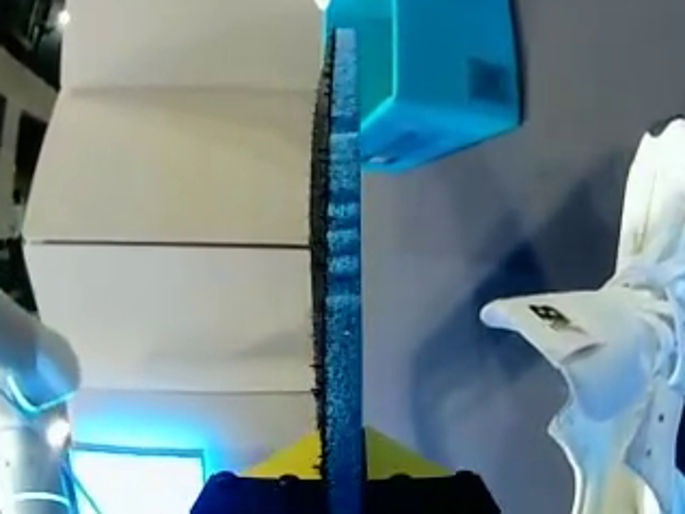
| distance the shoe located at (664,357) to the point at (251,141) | 177 centimetres |
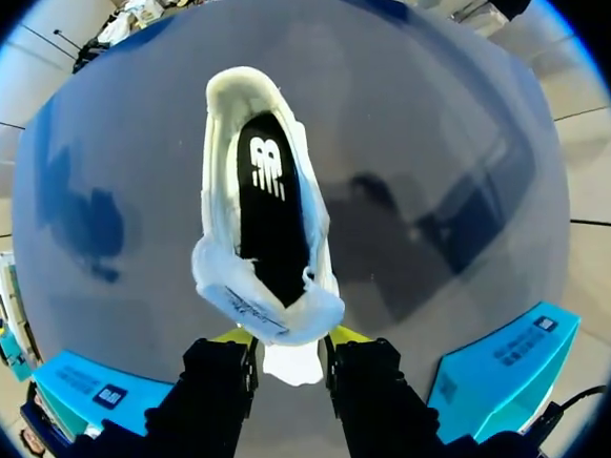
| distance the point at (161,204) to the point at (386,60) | 35 centimetres |
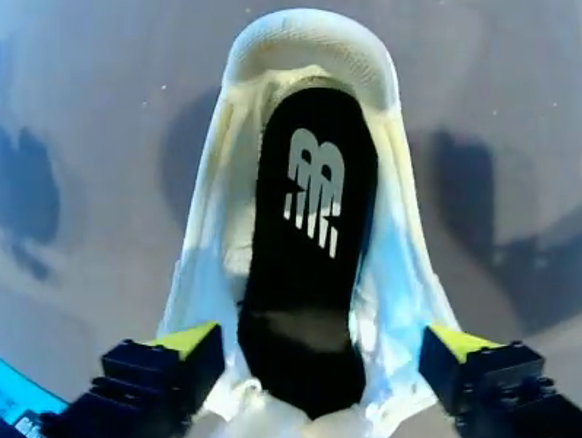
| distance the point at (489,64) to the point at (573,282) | 20 centimetres |
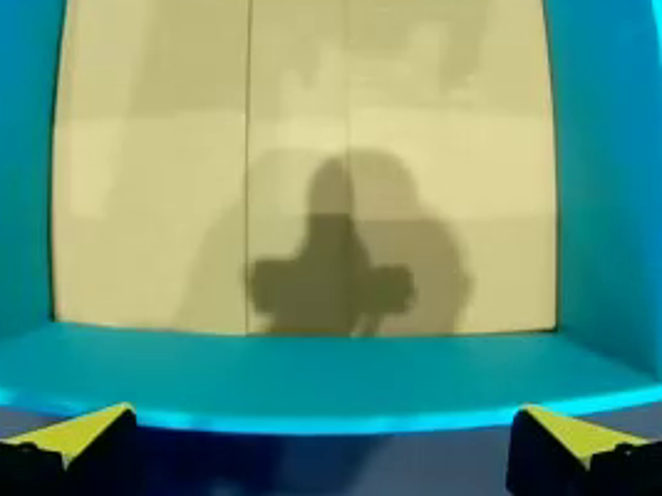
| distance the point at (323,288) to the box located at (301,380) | 9 centimetres |
